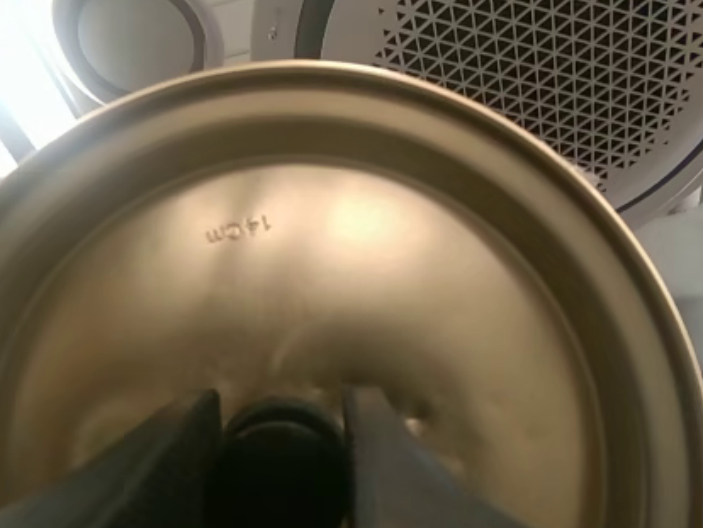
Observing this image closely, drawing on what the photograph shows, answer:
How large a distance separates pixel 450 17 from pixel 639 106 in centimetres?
43.6

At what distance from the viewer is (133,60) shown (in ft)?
3.970

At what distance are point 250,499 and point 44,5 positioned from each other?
4.162 feet

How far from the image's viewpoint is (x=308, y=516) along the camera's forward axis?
0.120 metres

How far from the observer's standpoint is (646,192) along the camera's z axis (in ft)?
4.734

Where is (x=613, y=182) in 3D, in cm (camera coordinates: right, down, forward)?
(56.1, -17.5, 140.4)

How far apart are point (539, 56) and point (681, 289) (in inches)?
44.11

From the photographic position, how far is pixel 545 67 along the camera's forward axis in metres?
1.197

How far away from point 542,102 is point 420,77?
0.810 feet

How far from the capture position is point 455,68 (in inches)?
46.76

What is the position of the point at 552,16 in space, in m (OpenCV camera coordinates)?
(0.347, -0.428, 1.125)

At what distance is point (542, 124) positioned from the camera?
128.6 cm

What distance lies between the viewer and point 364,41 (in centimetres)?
114.2

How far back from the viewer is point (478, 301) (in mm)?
155

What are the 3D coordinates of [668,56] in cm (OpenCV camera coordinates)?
(58.4, -38.3, 120.2)

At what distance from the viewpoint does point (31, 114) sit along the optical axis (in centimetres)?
129.2
